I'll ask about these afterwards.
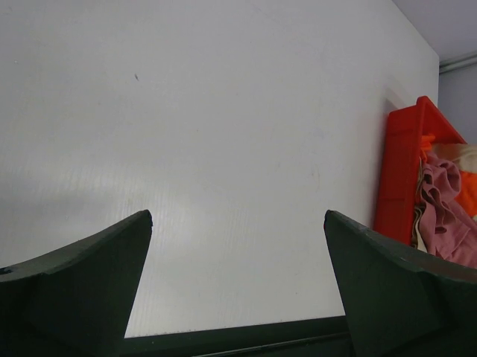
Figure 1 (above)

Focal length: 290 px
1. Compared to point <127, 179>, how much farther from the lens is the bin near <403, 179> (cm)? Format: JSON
{"estimate_cm": 26.9}
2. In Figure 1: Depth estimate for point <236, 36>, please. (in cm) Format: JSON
{"estimate_cm": 39.8}
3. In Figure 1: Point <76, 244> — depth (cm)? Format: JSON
{"estimate_cm": 9.9}
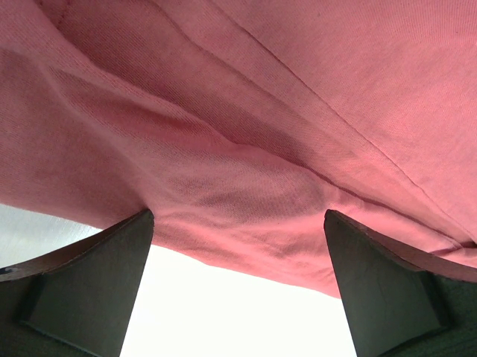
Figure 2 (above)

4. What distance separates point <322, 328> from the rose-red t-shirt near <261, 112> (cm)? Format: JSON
{"estimate_cm": 24.9}
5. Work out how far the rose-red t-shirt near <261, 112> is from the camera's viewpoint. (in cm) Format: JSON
{"estimate_cm": 13.0}
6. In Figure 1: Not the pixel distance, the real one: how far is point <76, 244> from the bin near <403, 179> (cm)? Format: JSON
{"estimate_cm": 60.9}
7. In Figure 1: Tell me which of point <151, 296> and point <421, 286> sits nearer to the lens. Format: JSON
{"estimate": "point <421, 286>"}
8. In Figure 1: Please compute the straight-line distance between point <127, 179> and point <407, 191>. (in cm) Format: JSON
{"estimate_cm": 50.4}
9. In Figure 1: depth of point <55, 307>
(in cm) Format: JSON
{"estimate_cm": 7.4}
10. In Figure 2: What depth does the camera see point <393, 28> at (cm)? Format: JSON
{"estimate_cm": 11.8}
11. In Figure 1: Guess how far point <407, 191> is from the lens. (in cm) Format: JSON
{"estimate_cm": 55.6}
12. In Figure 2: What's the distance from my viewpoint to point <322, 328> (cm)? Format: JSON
{"estimate_cm": 28.9}
